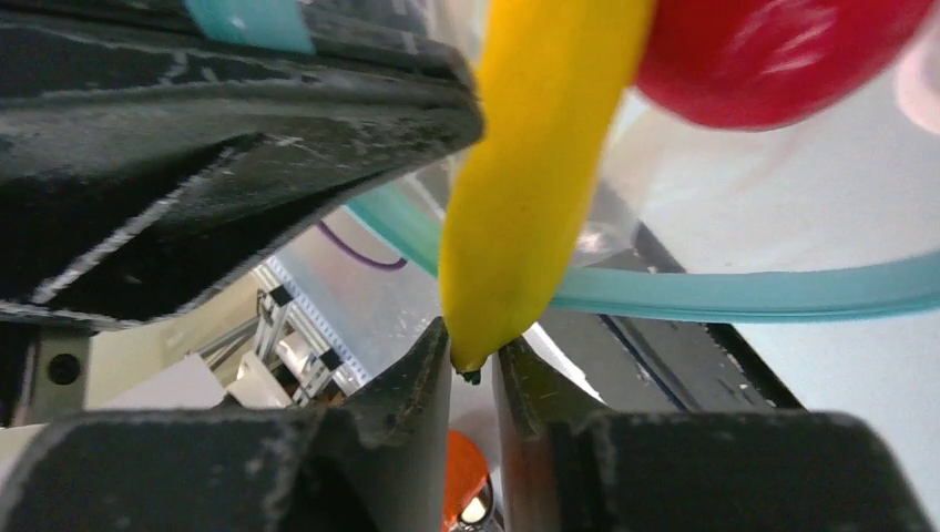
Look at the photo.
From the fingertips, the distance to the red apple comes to 10 cm.
